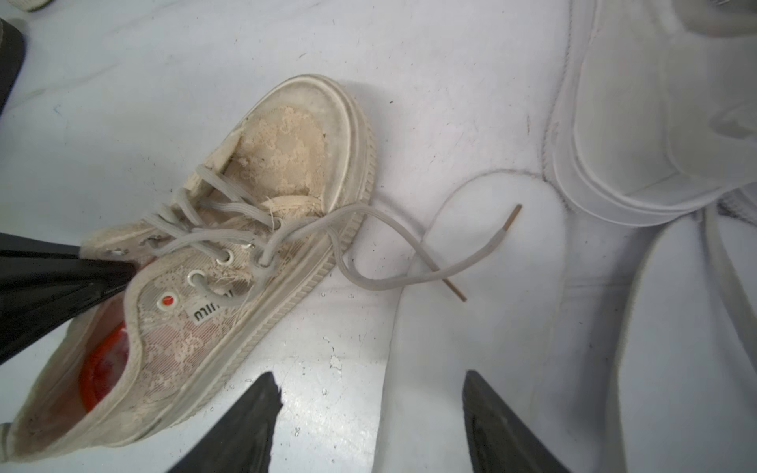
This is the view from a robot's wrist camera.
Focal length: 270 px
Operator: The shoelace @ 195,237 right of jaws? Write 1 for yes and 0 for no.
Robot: 0
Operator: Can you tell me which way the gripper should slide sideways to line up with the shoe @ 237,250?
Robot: Left
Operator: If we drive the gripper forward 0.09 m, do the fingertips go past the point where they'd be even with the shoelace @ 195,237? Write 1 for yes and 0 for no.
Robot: 1
